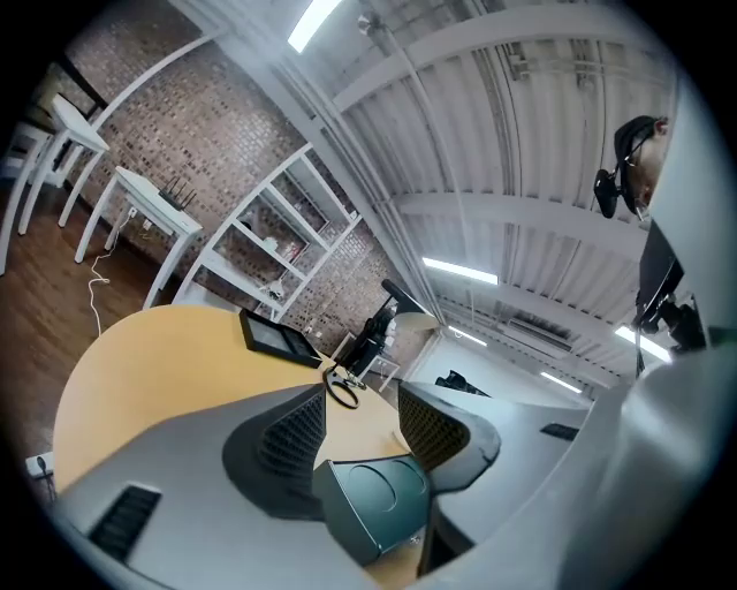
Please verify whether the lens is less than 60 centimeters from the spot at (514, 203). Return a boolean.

False

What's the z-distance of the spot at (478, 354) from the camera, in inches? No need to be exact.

Estimated at 168 inches.

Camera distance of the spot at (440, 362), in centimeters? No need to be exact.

Somewhere near 469 centimeters.

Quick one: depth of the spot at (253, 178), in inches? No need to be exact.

Around 63 inches.

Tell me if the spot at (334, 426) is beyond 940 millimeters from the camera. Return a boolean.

False

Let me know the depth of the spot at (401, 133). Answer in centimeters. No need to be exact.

Estimated at 165 centimeters.

